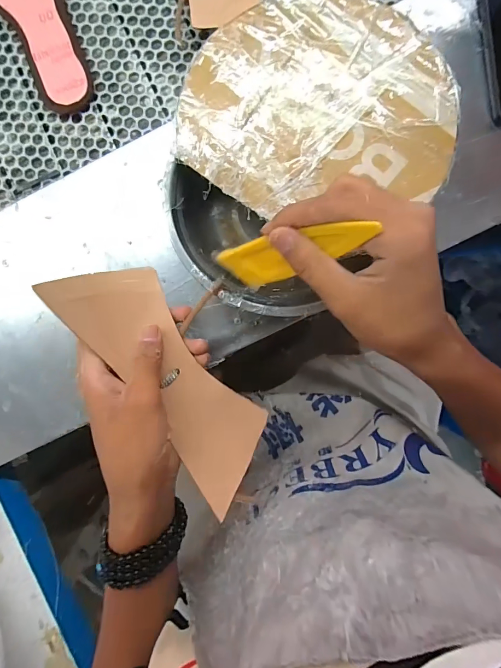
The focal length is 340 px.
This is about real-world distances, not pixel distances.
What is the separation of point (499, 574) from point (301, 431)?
0.207 metres

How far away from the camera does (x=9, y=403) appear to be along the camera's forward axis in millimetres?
349

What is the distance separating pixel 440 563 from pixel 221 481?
0.144 meters

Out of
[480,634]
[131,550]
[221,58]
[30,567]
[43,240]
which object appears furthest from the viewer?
[30,567]

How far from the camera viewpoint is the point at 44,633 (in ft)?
1.237

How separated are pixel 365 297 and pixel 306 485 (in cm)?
18.6

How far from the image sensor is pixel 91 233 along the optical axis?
0.340m

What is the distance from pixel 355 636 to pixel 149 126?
44.6 centimetres

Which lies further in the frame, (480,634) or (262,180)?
(262,180)

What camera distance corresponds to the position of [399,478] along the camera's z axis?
0.285 metres

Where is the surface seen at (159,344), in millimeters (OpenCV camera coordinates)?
(-72, 7, 263)

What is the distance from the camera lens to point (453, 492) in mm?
253

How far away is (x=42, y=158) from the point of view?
0.358 m

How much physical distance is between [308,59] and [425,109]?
0.105 meters

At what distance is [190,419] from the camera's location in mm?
279

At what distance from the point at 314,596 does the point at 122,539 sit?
5.04 inches

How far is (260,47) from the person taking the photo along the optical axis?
0.271 meters

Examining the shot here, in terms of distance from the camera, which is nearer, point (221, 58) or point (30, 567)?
point (221, 58)

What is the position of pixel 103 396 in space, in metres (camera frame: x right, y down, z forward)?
(-0.104, 0.042, 0.236)

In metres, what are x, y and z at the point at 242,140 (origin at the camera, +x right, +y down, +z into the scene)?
(-0.008, -0.163, 0.274)

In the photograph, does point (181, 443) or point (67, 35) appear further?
point (67, 35)

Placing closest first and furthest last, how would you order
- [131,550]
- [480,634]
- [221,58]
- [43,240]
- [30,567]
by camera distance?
[480,634]
[131,550]
[221,58]
[43,240]
[30,567]

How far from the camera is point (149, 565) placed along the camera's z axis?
0.830ft
